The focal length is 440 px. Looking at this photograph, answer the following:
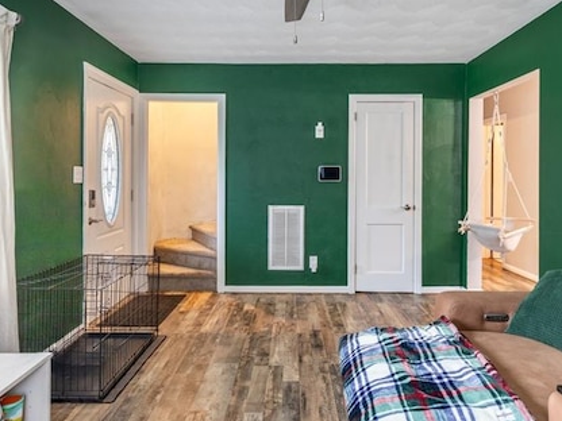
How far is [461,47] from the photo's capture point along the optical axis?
3.96 meters

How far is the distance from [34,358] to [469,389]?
1.70 meters

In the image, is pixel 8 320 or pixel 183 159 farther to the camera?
pixel 183 159

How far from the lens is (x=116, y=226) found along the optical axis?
4274 millimetres

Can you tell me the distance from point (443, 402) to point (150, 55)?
13.6 feet

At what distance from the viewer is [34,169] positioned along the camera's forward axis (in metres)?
2.91

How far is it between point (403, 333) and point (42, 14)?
3.01 m

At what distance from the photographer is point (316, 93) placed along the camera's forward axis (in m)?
4.63

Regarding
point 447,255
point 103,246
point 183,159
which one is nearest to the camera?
point 103,246

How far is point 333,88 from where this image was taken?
4.62m

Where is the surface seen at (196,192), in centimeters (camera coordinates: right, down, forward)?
(-115, -26, 606)

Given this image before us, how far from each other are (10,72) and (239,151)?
2.41 meters

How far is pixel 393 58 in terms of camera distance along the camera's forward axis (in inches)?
172

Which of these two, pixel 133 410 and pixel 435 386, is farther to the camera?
pixel 133 410

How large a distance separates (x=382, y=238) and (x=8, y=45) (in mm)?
3680

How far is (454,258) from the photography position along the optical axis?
4.71 meters

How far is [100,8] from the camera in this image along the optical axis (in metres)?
3.17

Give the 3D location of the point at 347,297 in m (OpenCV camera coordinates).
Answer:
(0.71, 0.90, 4.61)

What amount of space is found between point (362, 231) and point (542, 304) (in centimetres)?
267

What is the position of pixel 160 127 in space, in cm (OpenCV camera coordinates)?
(-161, -112, 587)

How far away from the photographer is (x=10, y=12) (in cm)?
240

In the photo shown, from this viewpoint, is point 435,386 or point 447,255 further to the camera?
point 447,255

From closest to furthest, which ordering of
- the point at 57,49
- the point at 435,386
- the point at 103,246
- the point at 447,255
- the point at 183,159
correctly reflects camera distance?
1. the point at 435,386
2. the point at 57,49
3. the point at 103,246
4. the point at 447,255
5. the point at 183,159
